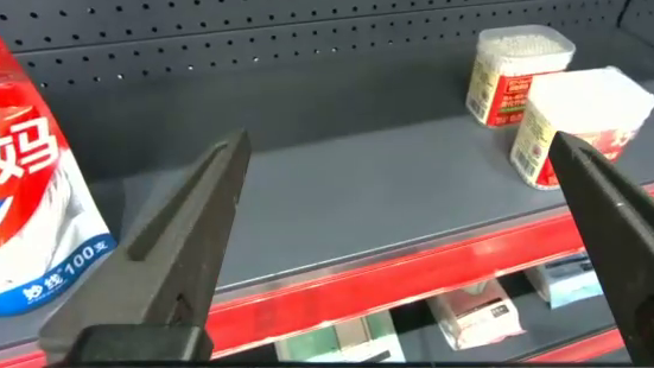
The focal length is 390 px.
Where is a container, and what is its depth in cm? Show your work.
Position in the image: (525, 51)
Endpoints: (471, 111), (543, 26)
Span in the image = √((543 - 471)² + (111 - 26)²) = 111 px
Real span ≈ 10.9 cm
Depth = focal length · real span / span in the image = 390 · 10.9 / 111 = 38.3 cm
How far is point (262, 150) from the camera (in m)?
0.360
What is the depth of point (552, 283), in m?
0.700
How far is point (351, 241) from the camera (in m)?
0.289
